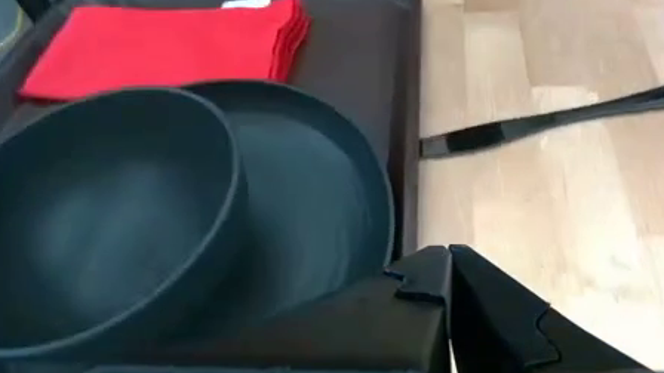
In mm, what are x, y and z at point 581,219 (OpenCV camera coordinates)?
(152, 20, 275)

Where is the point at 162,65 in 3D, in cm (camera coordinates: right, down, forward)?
(-14.1, -10.2, 42.0)

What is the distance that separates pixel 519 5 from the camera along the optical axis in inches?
16.26

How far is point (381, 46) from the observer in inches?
16.02

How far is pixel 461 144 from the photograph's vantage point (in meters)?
0.325

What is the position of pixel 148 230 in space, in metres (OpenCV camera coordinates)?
(-0.109, 0.026, 0.304)

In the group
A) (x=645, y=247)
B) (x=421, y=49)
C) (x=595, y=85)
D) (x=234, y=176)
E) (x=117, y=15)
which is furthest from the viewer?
(x=117, y=15)

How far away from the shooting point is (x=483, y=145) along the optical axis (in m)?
0.321

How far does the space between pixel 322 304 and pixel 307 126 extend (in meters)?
0.268

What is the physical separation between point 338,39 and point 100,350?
0.309 meters

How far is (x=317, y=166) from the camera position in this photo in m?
0.319

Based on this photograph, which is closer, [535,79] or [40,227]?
[40,227]

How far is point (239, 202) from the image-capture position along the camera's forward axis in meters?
0.233

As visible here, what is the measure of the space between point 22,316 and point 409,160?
0.720 feet

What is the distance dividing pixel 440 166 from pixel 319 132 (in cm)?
8.6

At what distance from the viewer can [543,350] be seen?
0.058m

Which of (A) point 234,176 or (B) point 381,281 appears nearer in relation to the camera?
(B) point 381,281

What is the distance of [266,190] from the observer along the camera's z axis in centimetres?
32.3

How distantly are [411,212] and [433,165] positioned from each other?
2.23 inches

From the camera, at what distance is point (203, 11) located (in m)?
0.456

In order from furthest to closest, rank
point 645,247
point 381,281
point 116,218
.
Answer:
point 116,218, point 645,247, point 381,281

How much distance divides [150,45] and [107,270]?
0.761ft

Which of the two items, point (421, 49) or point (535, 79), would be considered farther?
point (421, 49)
